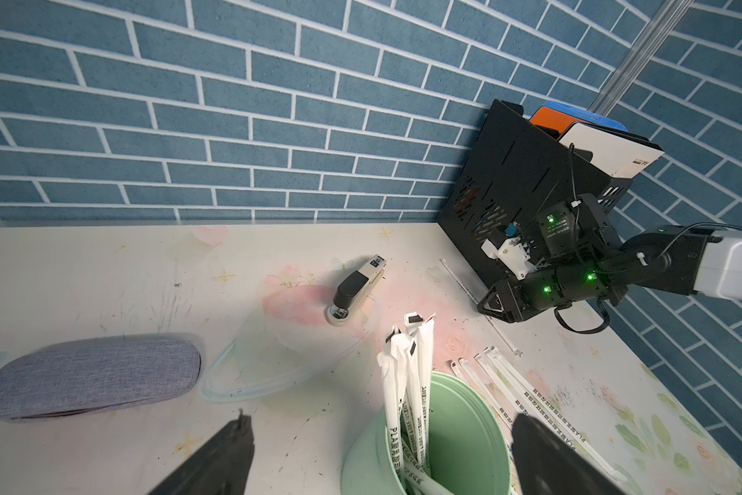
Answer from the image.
Would `dist(the grey pouch located at (92, 376)) < dist(the stapler located at (358, 286))` evaluate to true, with dist measured from the camera?

Yes

Switching sharp focus from the stapler located at (358, 286) to the grey pouch located at (92, 376), should the focus distance move nearer or farther?

Nearer

In standard image pixel coordinates, would the check x(the stapler located at (358, 286)) > x(the grey pouch located at (92, 376)) pass?

Yes

For a grab at the centre of this view, which way would the grab be too far relative to the grey pouch located at (92, 376), right or left?

Right

